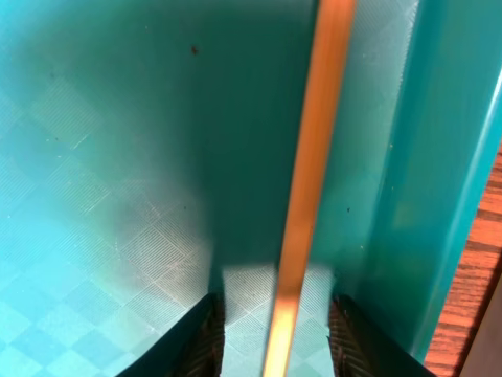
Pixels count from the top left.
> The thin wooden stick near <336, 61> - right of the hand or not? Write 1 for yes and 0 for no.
1
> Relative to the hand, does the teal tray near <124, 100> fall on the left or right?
left
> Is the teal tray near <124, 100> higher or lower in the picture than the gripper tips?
higher
